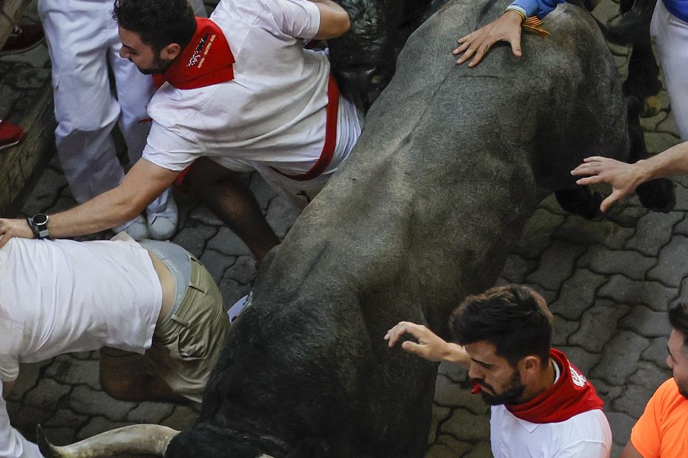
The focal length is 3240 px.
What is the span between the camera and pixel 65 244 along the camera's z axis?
14.5m

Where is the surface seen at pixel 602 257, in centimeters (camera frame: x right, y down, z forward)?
(138, 15, 1738)

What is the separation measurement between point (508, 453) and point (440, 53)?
4104 mm

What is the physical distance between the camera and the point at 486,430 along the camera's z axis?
52.6 feet

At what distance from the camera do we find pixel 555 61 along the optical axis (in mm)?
15117

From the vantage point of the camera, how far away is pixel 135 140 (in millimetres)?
17326

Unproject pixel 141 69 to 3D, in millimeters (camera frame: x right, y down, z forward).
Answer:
(-907, -714, 14548)

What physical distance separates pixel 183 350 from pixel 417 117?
4.97ft

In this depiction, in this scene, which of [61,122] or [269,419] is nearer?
[269,419]

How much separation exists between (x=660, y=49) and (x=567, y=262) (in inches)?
64.7

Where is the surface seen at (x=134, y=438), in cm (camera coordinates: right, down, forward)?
(-81, 82, 1266)

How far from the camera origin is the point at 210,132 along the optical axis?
14.8 metres

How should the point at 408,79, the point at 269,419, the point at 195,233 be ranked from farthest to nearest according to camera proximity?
the point at 195,233, the point at 408,79, the point at 269,419

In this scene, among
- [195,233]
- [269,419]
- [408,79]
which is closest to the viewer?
[269,419]

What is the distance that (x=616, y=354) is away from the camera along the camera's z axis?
16363 mm

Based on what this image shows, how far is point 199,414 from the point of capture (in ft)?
47.1

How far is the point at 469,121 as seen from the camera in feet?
47.7

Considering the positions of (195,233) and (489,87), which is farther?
(195,233)

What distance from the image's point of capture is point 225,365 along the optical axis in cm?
1307

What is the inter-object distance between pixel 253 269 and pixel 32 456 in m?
3.60

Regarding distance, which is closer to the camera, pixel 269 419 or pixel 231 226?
pixel 269 419

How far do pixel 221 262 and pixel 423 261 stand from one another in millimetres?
3964

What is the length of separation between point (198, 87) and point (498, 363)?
4.15 metres
